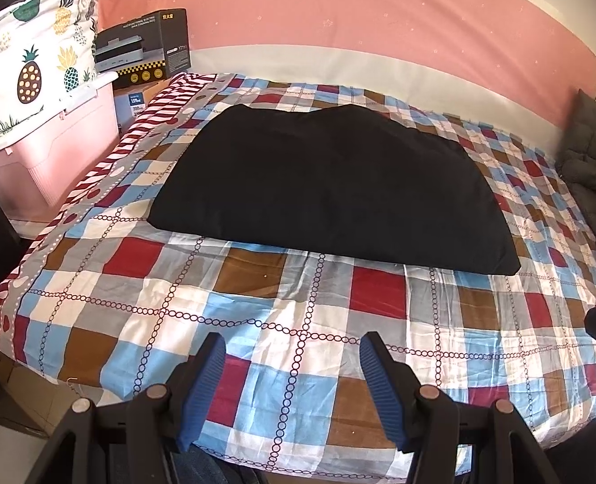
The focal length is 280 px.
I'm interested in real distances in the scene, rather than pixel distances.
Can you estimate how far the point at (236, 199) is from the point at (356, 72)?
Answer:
73.4 centimetres
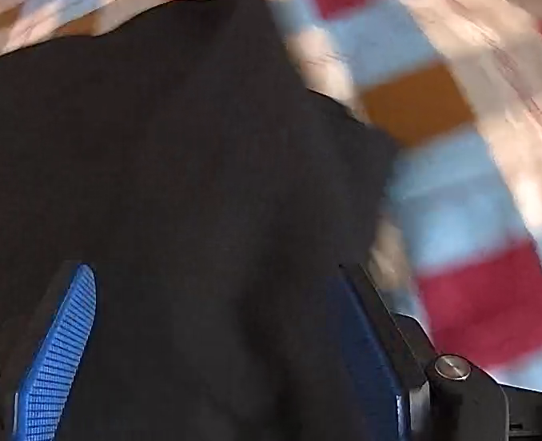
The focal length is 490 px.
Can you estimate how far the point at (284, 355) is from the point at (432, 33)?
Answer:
25.7 centimetres
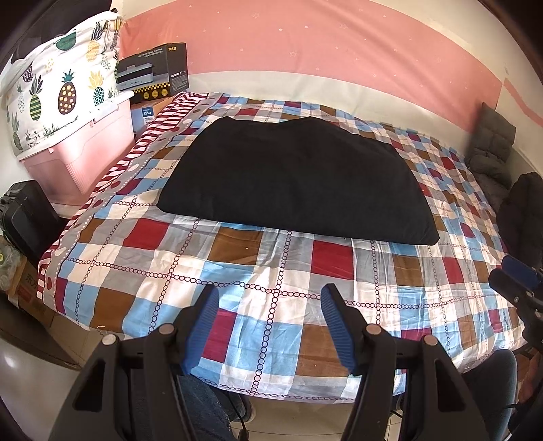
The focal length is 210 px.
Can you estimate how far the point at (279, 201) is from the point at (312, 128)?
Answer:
22.6 centimetres
